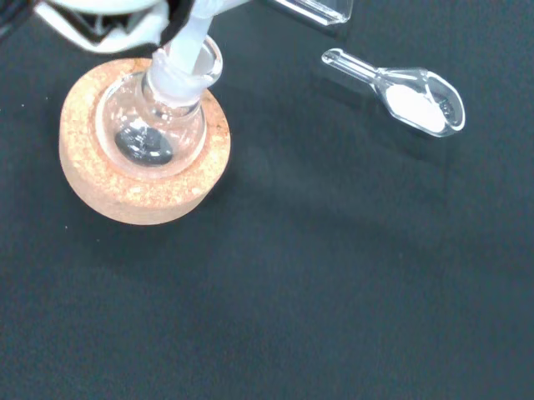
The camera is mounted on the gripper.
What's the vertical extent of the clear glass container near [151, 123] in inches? It stands 3.7 inches high.
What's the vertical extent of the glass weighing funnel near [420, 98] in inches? Its top is 0.9 inches up.
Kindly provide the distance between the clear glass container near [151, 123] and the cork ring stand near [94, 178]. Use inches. 1.4 inches
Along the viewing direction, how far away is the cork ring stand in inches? Roughly 8.9 inches.
